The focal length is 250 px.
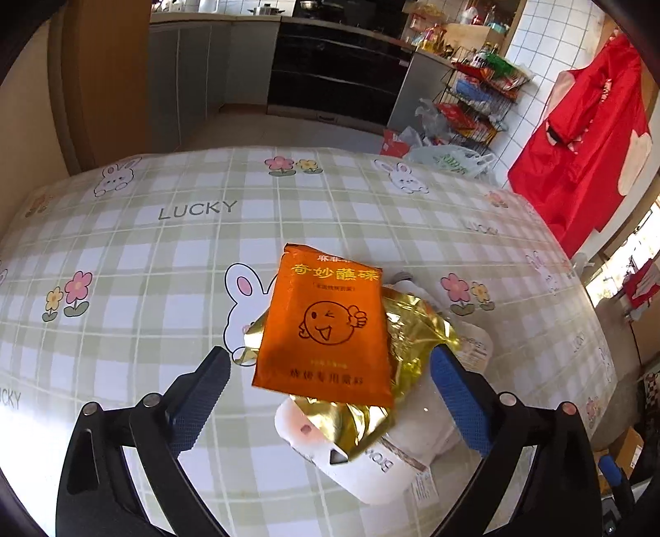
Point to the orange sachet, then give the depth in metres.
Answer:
(326, 322), 0.151 metres

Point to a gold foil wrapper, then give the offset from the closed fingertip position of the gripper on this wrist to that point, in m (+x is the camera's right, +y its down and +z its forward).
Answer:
[413, 331], offset (0.056, 0.003, 0.029)

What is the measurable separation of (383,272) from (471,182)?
388 millimetres

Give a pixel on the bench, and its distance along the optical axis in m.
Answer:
(165, 248), 0.212 m

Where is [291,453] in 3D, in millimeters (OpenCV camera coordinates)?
(-25, 121, 140)

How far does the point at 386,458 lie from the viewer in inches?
5.34

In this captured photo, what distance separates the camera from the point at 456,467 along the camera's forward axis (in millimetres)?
146

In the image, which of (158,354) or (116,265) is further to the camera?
(116,265)

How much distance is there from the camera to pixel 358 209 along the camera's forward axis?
0.303 meters

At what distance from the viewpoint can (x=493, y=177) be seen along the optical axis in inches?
41.83

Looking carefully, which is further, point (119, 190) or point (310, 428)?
point (119, 190)

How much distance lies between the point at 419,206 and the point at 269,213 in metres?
0.212

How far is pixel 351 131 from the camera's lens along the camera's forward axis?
5.358 feet

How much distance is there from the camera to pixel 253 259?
22.7 centimetres

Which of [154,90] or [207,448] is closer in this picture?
[207,448]

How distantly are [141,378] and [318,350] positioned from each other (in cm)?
14.0

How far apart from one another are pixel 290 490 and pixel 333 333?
4.55 inches

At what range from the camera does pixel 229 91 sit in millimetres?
1375

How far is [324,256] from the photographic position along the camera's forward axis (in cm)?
18.0

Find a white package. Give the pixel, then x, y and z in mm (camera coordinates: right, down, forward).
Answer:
(371, 467), at (30, 131, 134)

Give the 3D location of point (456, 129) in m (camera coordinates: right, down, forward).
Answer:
(0.720, -0.815, 1.125)
